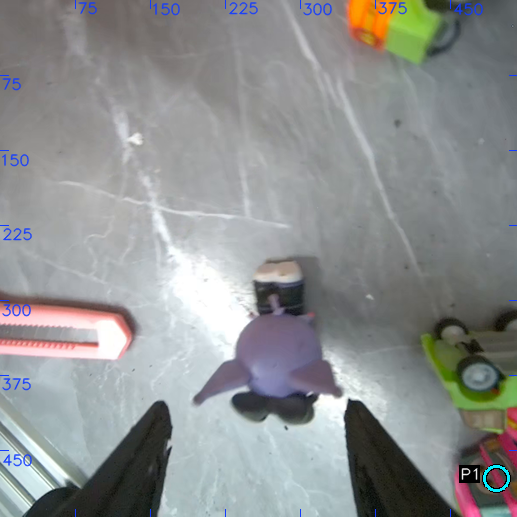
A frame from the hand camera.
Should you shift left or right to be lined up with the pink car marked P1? Right.
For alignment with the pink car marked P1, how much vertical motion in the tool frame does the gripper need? 3.0 cm down.
